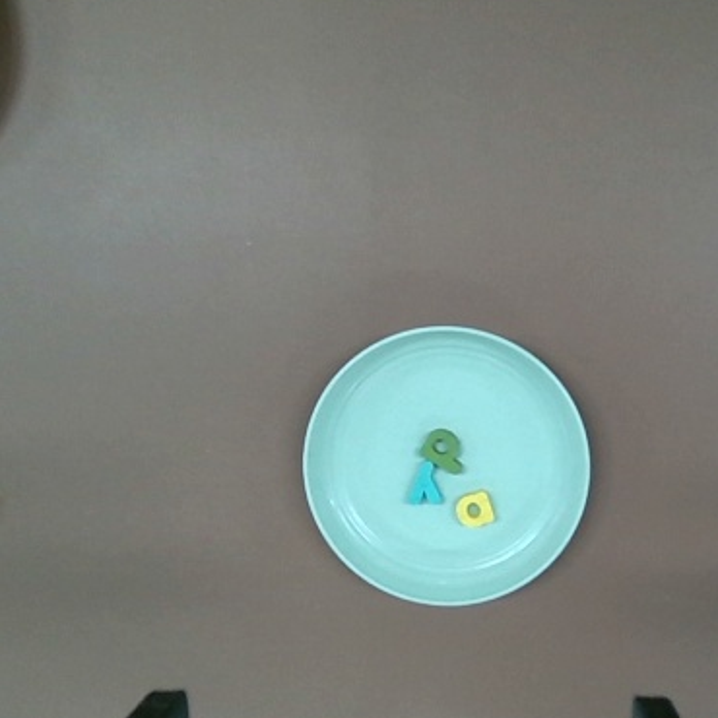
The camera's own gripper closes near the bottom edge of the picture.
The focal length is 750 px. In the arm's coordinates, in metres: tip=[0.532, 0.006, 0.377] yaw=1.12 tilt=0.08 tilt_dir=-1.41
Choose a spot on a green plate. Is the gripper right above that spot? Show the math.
Green plate: pixel (373, 505)
Going straight down, the gripper lands at: (482, 436)
Offset right in the picture ≈ -0.079 m
Offset up in the picture ≈ -0.050 m
Picture right, in the arm's axes = (cos(yaw), sin(yaw)) = (cos(1.12), sin(1.12)) = (0.436, 0.900)
Picture up, in the arm's axes = (-sin(yaw), cos(yaw)) = (-0.900, 0.436)
Move = offset right * picture right + offset up * picture up = -0.079 * (0.436, 0.900) + (-0.050) * (-0.900, 0.436) = (0.011, -0.093) m
Goal = tip + move = (0.532, 0.006) + (0.011, -0.093) = (0.543, -0.087) m
Length of the move = sqrt(0.011^2 + (-0.093)^2) = 0.094 m
Lined up (within 0.02 m)? 0.094 >= 0.02, so no
